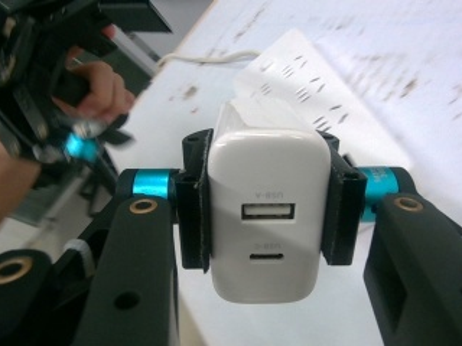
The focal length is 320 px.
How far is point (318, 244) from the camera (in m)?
0.095
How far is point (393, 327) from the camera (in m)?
0.067
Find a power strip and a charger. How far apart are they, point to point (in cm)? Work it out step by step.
Power strip: at (289, 75), depth ~ 27.9 cm
Charger: at (269, 153), depth ~ 8.3 cm
Gap in the image plane ~ 9.1 cm
Depth gap = 27.9 - 8.3 = 19.6 cm
Straight-line distance = sqrt(gap in the image plane**2 + depth gap**2) = sqrt(9.1**2 + 19.6**2) = 21.6 cm
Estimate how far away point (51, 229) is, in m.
2.961
